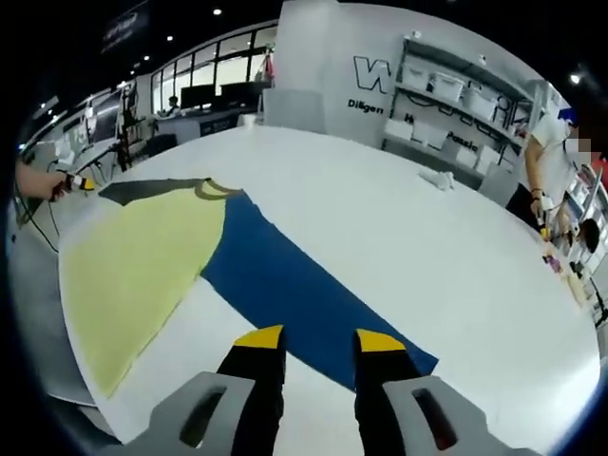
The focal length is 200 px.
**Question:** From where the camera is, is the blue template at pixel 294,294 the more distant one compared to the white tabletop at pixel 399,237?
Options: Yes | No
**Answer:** No

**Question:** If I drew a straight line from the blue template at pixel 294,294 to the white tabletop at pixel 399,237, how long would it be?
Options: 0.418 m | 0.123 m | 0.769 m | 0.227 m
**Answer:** 0.227 m

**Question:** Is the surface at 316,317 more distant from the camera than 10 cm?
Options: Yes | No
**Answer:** Yes

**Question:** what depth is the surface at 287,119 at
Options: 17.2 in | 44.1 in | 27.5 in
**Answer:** 44.1 in

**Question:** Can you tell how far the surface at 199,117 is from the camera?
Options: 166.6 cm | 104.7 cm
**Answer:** 166.6 cm

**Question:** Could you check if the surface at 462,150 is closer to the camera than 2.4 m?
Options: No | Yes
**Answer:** Yes

